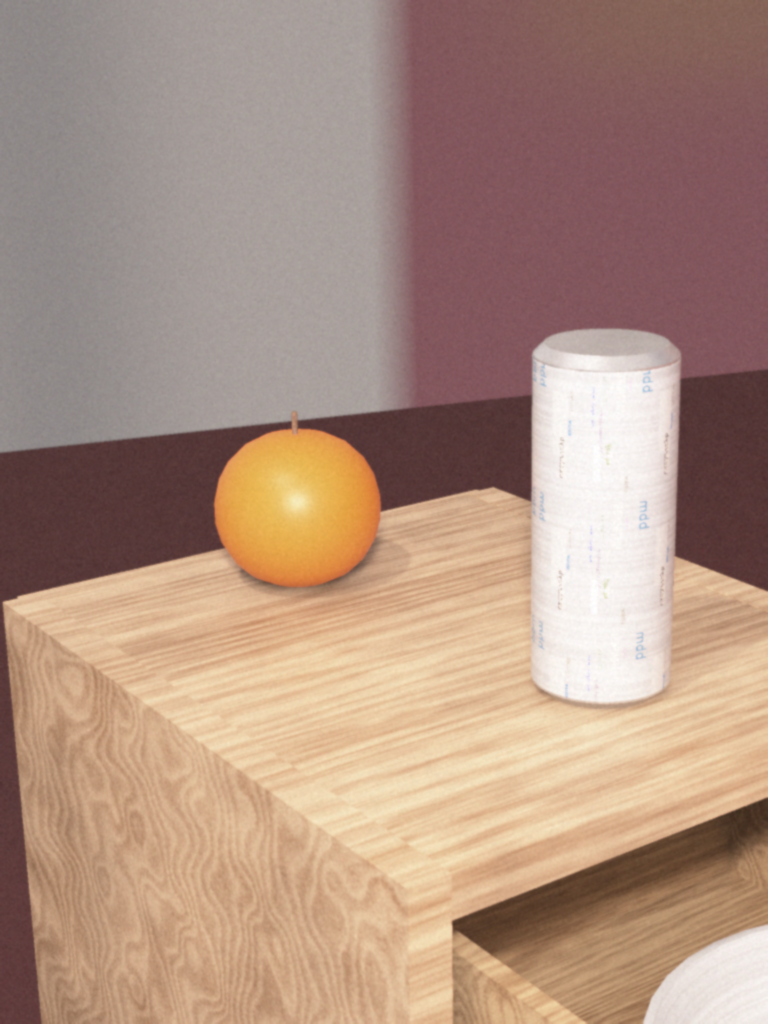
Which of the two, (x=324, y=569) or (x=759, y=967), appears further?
(x=324, y=569)

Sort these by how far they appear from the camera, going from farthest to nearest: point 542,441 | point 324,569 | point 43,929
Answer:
1. point 43,929
2. point 324,569
3. point 542,441

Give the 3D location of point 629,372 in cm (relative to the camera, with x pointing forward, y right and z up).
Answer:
(62.1, 8.5, 4.8)

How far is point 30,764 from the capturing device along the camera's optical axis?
2.602 feet

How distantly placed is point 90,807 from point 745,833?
0.278 meters

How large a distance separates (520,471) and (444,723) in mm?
4301

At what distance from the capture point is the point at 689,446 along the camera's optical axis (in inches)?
202.34

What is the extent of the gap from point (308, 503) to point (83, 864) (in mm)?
182

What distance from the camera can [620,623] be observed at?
0.650m

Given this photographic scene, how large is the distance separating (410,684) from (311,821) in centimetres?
11.6

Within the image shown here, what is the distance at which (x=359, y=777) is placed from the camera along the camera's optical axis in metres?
0.615

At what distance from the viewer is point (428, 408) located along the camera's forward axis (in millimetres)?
5603

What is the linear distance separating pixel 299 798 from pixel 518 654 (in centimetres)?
14.7

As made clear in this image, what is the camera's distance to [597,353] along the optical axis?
2.059 ft

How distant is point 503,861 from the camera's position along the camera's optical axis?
563 mm

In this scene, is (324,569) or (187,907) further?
(324,569)

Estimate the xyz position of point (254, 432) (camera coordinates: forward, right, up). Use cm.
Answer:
(537.7, -38.9, 23.9)

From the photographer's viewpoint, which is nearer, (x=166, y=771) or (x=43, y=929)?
(x=166, y=771)

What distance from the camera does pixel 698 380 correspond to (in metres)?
5.875

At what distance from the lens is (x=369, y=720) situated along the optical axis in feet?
2.163

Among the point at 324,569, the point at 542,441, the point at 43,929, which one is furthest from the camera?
the point at 43,929

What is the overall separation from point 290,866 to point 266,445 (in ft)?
0.744

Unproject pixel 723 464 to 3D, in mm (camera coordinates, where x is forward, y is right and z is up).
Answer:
(4963, 941, 132)
